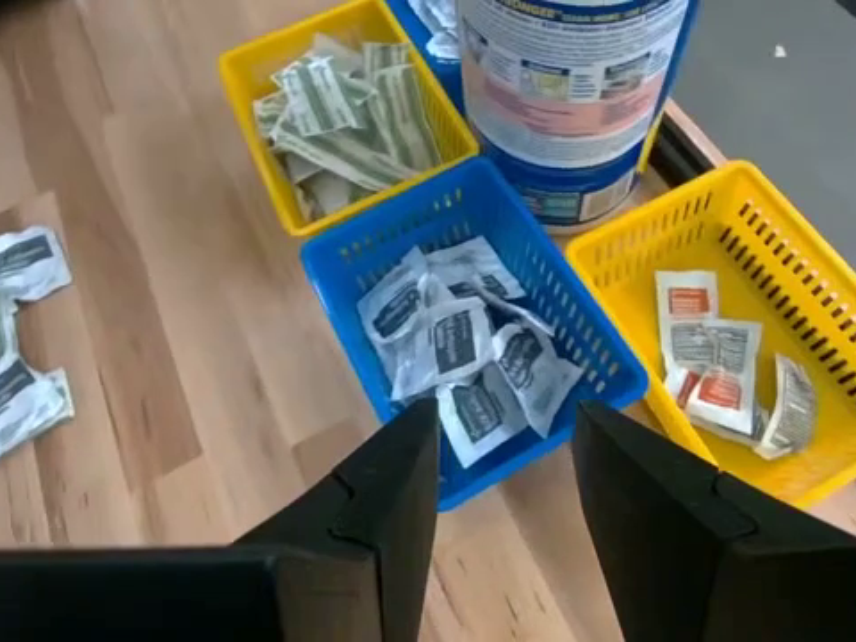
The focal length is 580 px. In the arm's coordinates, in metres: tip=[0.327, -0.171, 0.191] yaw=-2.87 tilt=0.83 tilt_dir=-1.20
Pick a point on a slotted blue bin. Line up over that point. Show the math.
Slotted blue bin: at (460, 205)
Where the gripper would land: (521, 536)
Error right in the image: about -0.026 m
Error up in the image: about 0.173 m
Image right, in the arm's axes = (cos(yaw), sin(yaw)) = (cos(-2.87), sin(-2.87)) = (-0.963, -0.268)
Image up, in the arm's axes = (-sin(yaw), cos(yaw)) = (0.268, -0.963)
Move = error right * image right + error up * image up = -0.026 * (-0.963, -0.268) + 0.173 * (0.268, -0.963) = (0.071, -0.160) m
Goal = tip + move = (0.327, -0.171) + (0.071, -0.160) = (0.398, -0.331) m
Distance to move = sqrt(0.071^2 + (-0.160)^2) = 0.175 m
Already lined up (within 0.02 m)? 0.175 >= 0.02, so no
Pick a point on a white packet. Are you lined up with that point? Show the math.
White packet: at (16, 259)
Where the gripper would land: (521, 536)
Error right in the image: about -0.321 m
Error up in the image: about 0.169 m
Image right, in the arm's axes = (cos(yaw), sin(yaw)) = (cos(-2.87), sin(-2.87)) = (-0.963, -0.268)
Image up, in the arm's axes = (-sin(yaw), cos(yaw)) = (0.268, -0.963)
Move = error right * image right + error up * image up = -0.321 * (-0.963, -0.268) + 0.169 * (0.268, -0.963) = (0.354, -0.077) m
Goal = tip + move = (0.327, -0.171) + (0.354, -0.077) = (0.681, -0.248) m
Distance to move = sqrt(0.354^2 + (-0.077)^2) = 0.362 m
Lined up (within 0.02 m)? 0.362 >= 0.02, so no
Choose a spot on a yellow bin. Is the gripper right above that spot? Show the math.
Yellow bin: at (723, 225)
Where the gripper would land: (521, 536)
Error right in the image: about 0.121 m
Error up in the image: about 0.163 m
Image right, in the arm's axes = (cos(yaw), sin(yaw)) = (cos(-2.87), sin(-2.87)) = (-0.963, -0.268)
Image up, in the arm's axes = (-sin(yaw), cos(yaw)) = (0.268, -0.963)
Move = error right * image right + error up * image up = 0.121 * (-0.963, -0.268) + 0.163 * (0.268, -0.963) = (-0.073, -0.189) m
Goal = tip + move = (0.327, -0.171) + (-0.073, -0.189) = (0.254, -0.360) m
Distance to move = sqrt((-0.073)^2 + (-0.189)^2) = 0.203 m
Lined up (within 0.02 m)? 0.203 >= 0.02, so no
